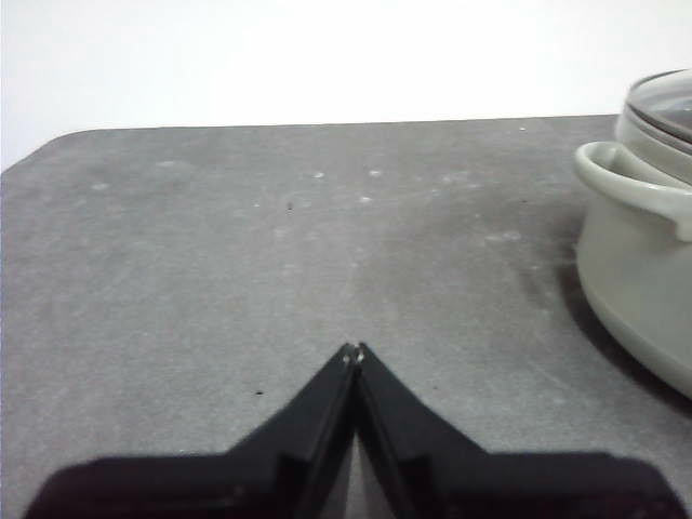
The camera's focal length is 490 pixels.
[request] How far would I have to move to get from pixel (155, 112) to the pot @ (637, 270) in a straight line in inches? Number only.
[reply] 26.9
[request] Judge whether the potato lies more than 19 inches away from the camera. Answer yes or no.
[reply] can't see any potato
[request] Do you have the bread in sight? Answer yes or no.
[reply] no
